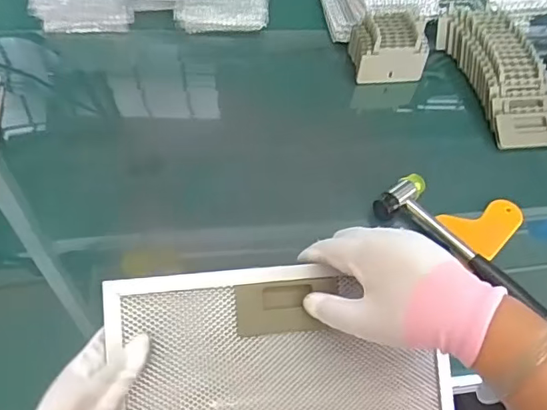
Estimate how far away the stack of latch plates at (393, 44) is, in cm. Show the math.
Edges: (347, 48), (429, 48)
Physical size ≈ 10.5 cm
Size in pixels = 429 − 347 = 82 px
Focal length ≈ 510 px
Distance from the camera = focal length × physical size ÷ size in pixels = 510 × 10.5 ÷ 82 = 65.3 cm
